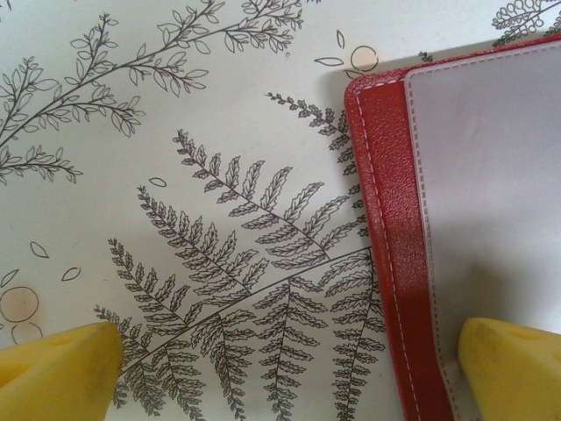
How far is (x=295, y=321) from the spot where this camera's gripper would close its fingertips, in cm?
0.6

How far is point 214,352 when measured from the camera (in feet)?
0.331

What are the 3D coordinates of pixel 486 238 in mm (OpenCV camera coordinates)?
(54, 7, 91)

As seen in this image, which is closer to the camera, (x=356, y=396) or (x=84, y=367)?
(x=84, y=367)

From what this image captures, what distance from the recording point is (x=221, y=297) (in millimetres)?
100

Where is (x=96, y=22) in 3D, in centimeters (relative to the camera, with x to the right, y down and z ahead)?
(-5.4, -5.5, 9.8)

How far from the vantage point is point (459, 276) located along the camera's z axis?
93 mm

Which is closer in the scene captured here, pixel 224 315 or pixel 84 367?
pixel 84 367

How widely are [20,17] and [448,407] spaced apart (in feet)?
0.549

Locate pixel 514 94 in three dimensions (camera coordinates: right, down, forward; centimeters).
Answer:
(6.1, -3.1, 8.9)

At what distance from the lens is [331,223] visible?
0.097 metres

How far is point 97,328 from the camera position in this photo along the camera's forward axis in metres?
0.085

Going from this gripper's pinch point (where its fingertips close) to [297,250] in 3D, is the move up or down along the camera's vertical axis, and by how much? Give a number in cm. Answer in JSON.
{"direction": "up", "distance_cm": 2.3}

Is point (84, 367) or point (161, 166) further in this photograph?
point (161, 166)

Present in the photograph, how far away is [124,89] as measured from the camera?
9.9cm

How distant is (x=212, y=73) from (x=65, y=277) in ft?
0.247

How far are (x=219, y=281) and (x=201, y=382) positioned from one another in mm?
32

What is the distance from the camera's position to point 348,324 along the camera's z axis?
98 millimetres

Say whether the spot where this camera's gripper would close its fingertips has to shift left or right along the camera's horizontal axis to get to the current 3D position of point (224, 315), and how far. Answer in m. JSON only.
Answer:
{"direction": "left", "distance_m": 0.019}

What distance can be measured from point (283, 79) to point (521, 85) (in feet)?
0.207

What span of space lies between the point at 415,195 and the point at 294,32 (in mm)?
56

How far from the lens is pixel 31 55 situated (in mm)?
100

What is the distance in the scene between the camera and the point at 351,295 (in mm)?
98

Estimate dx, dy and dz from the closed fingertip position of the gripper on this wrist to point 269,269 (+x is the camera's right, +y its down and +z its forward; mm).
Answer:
(-6, -17, 5)
